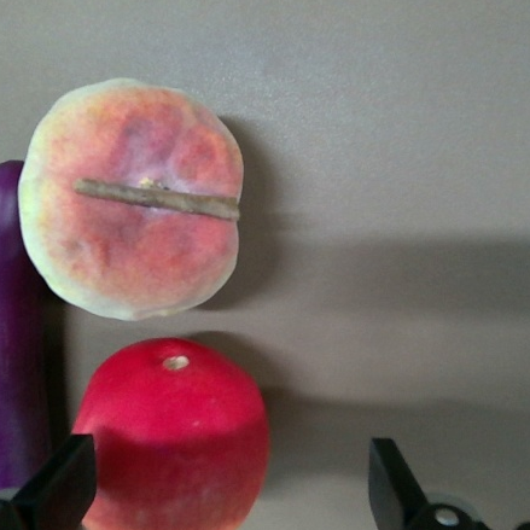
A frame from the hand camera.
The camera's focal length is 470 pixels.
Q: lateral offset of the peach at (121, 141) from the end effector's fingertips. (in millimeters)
left 32

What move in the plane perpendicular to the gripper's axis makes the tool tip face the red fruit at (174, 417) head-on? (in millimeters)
left 19; up 17

